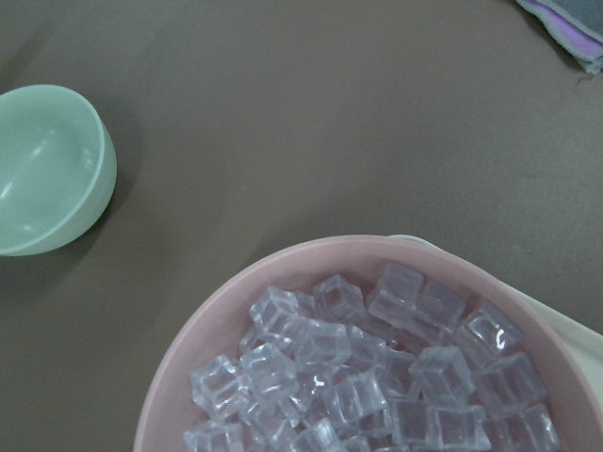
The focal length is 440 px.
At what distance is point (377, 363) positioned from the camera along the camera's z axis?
0.233 metres

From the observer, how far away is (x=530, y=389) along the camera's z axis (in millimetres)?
200

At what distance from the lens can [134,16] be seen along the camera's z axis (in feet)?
1.387

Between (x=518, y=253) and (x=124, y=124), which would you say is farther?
(x=124, y=124)

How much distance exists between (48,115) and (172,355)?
252 mm

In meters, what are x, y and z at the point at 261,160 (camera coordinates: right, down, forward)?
(-0.033, -0.052, 0.351)

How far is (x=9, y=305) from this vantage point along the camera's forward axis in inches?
13.32

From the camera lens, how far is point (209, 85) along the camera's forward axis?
15.07 inches

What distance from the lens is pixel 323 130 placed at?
1.155ft

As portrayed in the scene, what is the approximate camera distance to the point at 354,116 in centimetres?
35.2

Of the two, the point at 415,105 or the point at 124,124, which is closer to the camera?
the point at 415,105

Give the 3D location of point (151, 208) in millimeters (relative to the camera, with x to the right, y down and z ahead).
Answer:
(-122, -13, 350)

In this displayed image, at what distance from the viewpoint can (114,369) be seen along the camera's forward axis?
0.310 m

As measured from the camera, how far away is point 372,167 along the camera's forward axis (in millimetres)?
335

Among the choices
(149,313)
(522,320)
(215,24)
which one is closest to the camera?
(522,320)

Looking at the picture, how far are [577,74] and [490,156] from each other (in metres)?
0.099

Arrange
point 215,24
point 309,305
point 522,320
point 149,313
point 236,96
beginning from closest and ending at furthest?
point 522,320 → point 309,305 → point 149,313 → point 236,96 → point 215,24

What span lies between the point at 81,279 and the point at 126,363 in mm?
78

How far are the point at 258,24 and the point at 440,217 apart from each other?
242mm

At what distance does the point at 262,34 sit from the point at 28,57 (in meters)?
0.234

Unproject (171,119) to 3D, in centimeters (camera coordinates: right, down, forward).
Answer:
(-11.4, -9.1, 37.7)

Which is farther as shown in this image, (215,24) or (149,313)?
(215,24)

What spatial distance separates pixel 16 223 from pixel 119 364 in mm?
146
